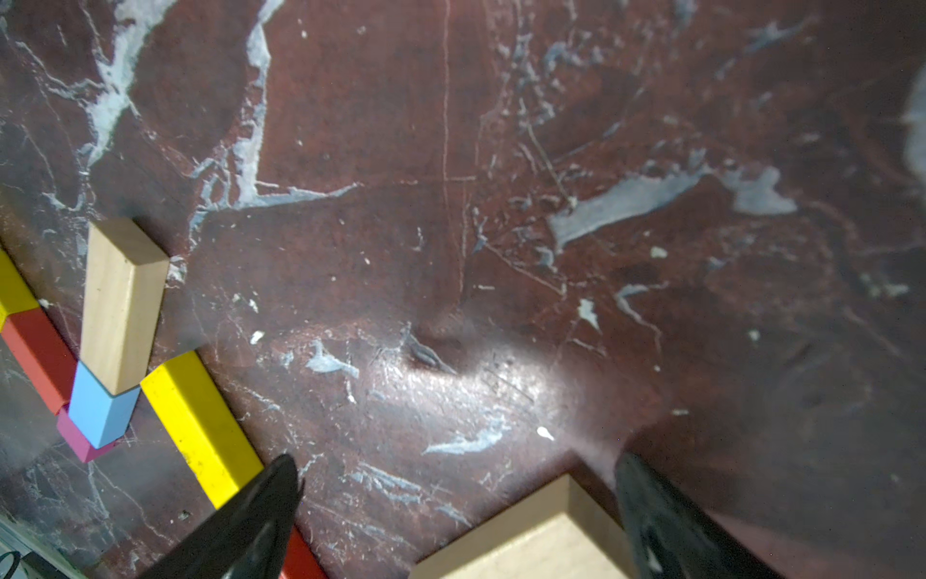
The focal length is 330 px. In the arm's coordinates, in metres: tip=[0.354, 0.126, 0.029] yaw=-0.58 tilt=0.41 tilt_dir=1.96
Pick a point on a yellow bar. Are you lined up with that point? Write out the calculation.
Yellow bar: at (181, 391)
Spot straight below the gripper: (475, 428)
Offset right in the image ≈ -0.138 m
Offset up in the image ≈ -0.010 m, after correcting for the viewing angle (in raw pixels, the point is above the landing spot)
Image right, in the arm's axes = (cos(yaw), sin(yaw)) = (cos(-0.58), sin(-0.58)) = (0.836, -0.548)
Image up, in the arm's axes = (-sin(yaw), cos(yaw)) = (0.548, 0.836)
Move = offset right · image right + offset up · image up = -0.138 · (0.836, -0.548) + (-0.010) · (0.548, 0.836) = (-0.121, 0.067) m
Goal = tip + move = (0.354, 0.126) + (-0.121, 0.067) = (0.233, 0.193) m
Distance to move = √((-0.121)² + 0.067²) = 0.138 m
Lined up (within 0.02 m)? 0.138 ≥ 0.02, so no
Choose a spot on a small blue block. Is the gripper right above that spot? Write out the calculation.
Small blue block: at (101, 413)
Spot straight below the gripper: (475, 428)
Offset right in the image ≈ -0.219 m
Offset up in the image ≈ -0.041 m, after correcting for the viewing angle (in raw pixels, the point is above the landing spot)
Image right, in the arm's axes = (cos(yaw), sin(yaw)) = (cos(-0.58), sin(-0.58)) = (0.836, -0.548)
Image up, in the arm's axes = (-sin(yaw), cos(yaw)) = (0.548, 0.836)
Move = offset right · image right + offset up · image up = -0.219 · (0.836, -0.548) + (-0.041) · (0.548, 0.836) = (-0.206, 0.086) m
Goal = tip + move = (0.354, 0.126) + (-0.206, 0.086) = (0.148, 0.212) m
Distance to move = √((-0.206)² + 0.086²) = 0.223 m
Lined up (within 0.02 m)? 0.223 ≥ 0.02, so no
